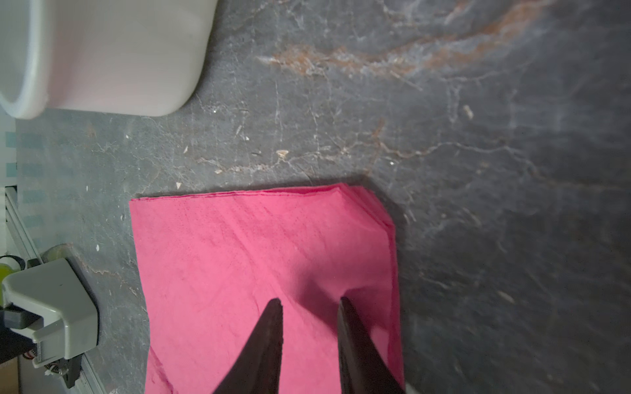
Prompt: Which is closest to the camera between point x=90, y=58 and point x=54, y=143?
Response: Point x=90, y=58

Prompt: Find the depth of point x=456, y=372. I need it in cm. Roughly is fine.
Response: About 8 centimetres

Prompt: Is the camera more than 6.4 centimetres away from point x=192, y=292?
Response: Yes

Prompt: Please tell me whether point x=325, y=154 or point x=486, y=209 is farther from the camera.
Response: Point x=325, y=154

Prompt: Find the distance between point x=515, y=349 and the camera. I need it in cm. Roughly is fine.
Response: About 7 centimetres

